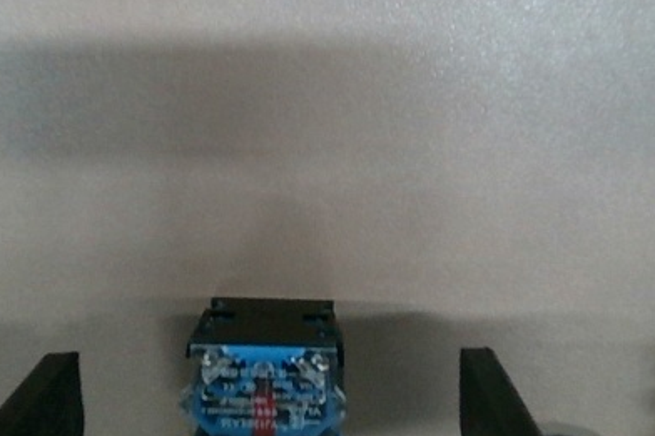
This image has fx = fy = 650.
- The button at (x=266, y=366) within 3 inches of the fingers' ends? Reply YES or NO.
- YES.
